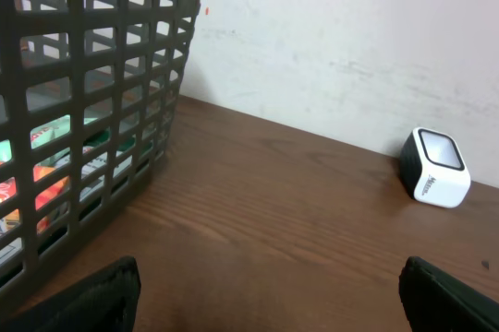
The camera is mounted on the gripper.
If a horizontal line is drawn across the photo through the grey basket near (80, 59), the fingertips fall below it.
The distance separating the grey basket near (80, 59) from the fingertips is 6 inches.
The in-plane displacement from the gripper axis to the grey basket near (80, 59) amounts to 4 inches left and 2 inches up.
